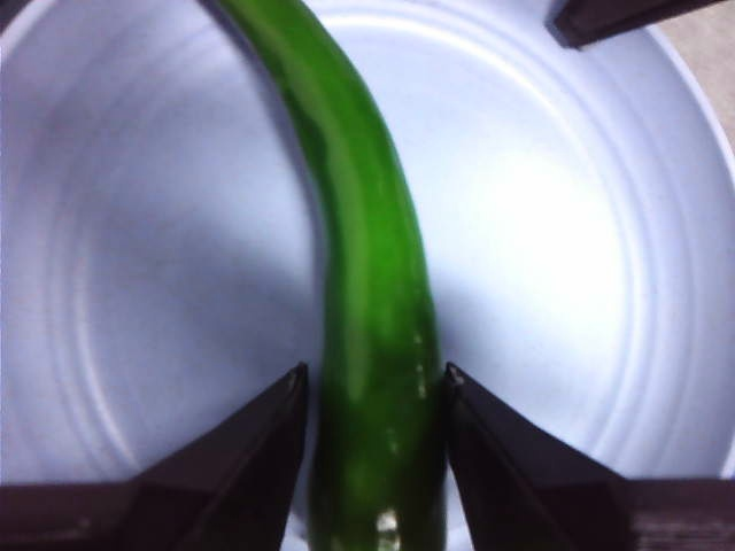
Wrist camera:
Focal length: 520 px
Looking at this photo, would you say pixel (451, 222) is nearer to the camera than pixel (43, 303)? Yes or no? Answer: no
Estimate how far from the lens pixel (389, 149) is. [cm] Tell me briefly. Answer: Roughly 13.9 cm from the viewpoint.
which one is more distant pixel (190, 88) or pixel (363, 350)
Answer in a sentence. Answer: The farther one is pixel (190, 88).
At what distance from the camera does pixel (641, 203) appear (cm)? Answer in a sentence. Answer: The camera is 17.8 cm from pixel (641, 203).
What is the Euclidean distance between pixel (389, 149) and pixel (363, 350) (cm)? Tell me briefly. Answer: Just about 5.5 cm.
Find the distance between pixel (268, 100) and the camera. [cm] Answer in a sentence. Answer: That's 15.5 cm.
